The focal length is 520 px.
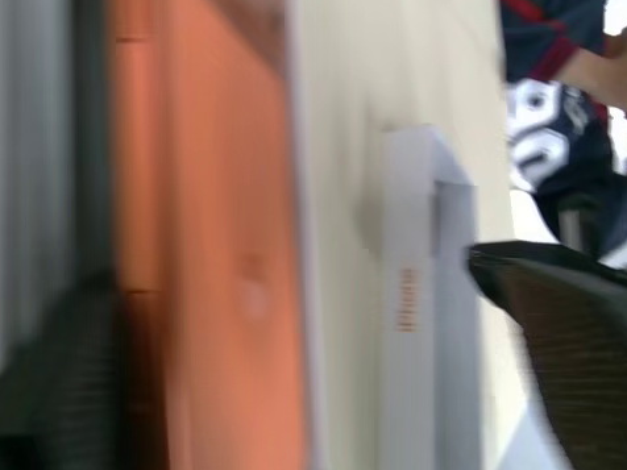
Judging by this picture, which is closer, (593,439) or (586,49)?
(593,439)

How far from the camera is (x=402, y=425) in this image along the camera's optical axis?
9.96 inches

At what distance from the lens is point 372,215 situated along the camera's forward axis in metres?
0.262

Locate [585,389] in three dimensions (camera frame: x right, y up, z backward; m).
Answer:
(0.039, -0.022, -0.076)

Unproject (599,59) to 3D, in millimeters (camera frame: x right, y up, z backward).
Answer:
(502, 308, -926)

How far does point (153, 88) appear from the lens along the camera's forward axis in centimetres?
8.3

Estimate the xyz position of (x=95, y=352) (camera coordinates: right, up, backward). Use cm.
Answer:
(-2.9, -1.6, -6.8)

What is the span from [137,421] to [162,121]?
0.160ft

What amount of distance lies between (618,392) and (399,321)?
194 millimetres

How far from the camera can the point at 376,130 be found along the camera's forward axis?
0.275 m

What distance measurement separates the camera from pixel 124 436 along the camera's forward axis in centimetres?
7.6

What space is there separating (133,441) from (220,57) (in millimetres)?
83

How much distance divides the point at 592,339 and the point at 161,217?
0.220 feet

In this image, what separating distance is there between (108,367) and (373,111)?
229mm

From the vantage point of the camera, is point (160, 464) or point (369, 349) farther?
point (369, 349)

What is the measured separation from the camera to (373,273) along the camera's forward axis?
0.847 ft

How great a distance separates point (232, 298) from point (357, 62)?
18.2 cm

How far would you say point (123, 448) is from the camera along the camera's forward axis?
0.246 ft

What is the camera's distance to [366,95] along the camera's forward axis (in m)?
0.268

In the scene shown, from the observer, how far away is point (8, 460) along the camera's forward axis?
0.058 metres

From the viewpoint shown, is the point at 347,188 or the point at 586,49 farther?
the point at 586,49

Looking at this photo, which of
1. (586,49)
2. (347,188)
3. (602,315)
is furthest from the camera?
(586,49)

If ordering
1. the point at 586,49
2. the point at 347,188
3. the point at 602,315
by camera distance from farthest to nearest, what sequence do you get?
the point at 586,49, the point at 347,188, the point at 602,315
